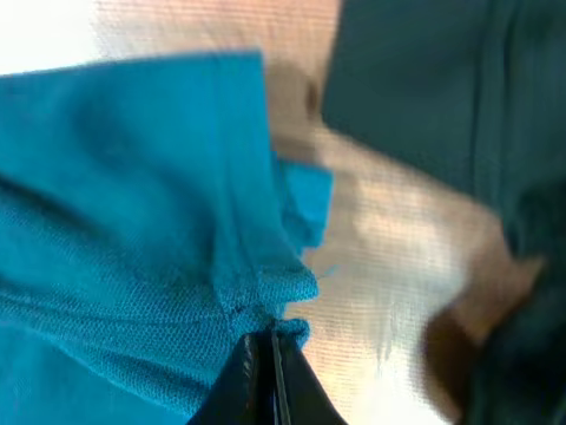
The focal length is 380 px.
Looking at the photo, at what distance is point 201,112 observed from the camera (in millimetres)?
153

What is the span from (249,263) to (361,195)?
5.3 centimetres

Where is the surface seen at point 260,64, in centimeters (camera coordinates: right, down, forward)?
(-0.9, -5.9, 15.1)

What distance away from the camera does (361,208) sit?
157 mm

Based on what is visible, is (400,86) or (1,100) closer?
(400,86)

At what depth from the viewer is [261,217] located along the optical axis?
0.150 metres

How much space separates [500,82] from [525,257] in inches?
2.83

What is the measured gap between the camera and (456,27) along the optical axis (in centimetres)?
12.9

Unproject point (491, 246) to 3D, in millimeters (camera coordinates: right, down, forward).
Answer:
(83, 13, 155)

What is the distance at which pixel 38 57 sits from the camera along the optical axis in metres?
0.161

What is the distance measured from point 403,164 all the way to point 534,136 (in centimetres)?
4.1

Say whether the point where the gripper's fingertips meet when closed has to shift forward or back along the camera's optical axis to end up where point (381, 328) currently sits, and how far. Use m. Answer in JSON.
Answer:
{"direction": "forward", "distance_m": 0.066}

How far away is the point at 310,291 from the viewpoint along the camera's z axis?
15.2cm

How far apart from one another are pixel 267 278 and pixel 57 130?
0.360 ft

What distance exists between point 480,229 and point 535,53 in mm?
66

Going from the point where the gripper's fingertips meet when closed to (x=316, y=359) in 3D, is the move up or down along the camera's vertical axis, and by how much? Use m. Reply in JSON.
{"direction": "down", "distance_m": 0.028}

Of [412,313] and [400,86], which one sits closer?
[400,86]

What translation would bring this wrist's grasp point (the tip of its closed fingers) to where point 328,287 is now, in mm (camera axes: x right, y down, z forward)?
(22, -3, 66)

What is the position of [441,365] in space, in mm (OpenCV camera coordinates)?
(66, 64, 161)

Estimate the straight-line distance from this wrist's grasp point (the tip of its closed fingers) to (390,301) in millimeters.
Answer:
80

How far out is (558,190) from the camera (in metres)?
0.115

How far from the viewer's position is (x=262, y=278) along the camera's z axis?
14.9cm

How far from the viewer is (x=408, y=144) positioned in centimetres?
13.5

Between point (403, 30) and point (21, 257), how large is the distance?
181mm
